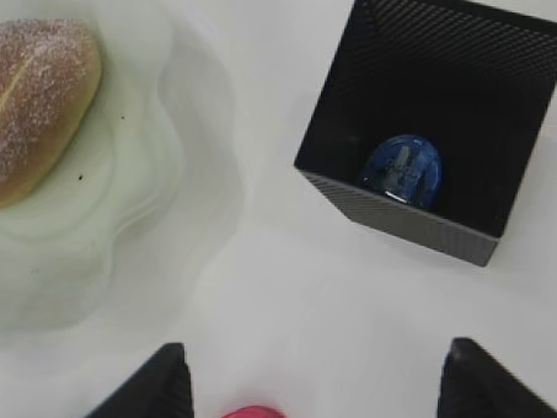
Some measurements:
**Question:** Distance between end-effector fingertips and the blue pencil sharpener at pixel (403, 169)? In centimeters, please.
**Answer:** 17.1

